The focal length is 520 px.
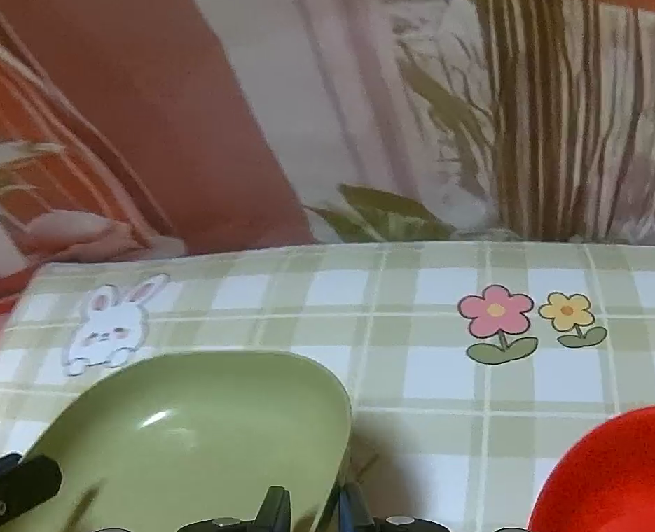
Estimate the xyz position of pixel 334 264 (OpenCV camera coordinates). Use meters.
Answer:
(0.005, -0.001, 0.350)

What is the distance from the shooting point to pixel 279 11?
0.877 feet

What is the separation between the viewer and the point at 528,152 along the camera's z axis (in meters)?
0.317

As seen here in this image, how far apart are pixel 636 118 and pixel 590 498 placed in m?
0.223

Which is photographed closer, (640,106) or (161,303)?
(640,106)

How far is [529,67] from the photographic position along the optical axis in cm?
26.9

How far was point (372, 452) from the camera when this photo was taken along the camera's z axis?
241mm

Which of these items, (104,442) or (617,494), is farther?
(104,442)

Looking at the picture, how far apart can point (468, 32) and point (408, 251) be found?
149 mm

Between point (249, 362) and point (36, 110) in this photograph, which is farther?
point (36, 110)

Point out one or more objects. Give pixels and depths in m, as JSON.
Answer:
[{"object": "tablecloth", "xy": [406, 390], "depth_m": 0.261}]

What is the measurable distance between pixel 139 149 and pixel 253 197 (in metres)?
0.092

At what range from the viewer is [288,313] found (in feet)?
1.061

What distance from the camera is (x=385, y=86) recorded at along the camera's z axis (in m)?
0.300

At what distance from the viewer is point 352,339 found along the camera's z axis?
0.296m

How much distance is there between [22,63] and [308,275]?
24.1 centimetres

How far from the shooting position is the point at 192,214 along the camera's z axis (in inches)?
16.20

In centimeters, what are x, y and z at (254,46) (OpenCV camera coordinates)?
(-4.0, -12.9, 28.7)
